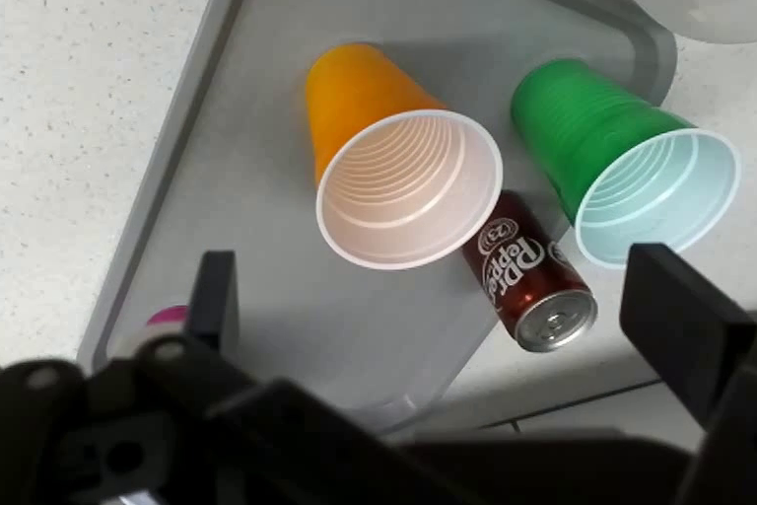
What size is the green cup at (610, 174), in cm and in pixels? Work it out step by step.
True span ≈ 12.6 cm
Opposite edges: (515, 124), (711, 227)
Apparent span = sqrt((711 - 515)^2 + (227 - 124)^2) = 221 px
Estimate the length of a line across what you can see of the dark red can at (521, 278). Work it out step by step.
True span ≈ 5.3 cm
Opposite edges: (491, 300), (559, 251)
Apparent span = sqrt((559 - 491)^2 + (300 - 251)^2) = 84 px
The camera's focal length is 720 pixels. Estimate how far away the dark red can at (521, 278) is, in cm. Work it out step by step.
Depth = focal length * true span / apparent span = 720 * 5.3 / 84 = 45.4 cm
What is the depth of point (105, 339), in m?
0.518
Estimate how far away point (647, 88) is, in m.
0.472
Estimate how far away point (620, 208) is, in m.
0.430
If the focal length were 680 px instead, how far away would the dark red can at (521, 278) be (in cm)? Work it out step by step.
Depth = focal length * true span / apparent span = 680 * 5.3 / 84 = 42.9 cm
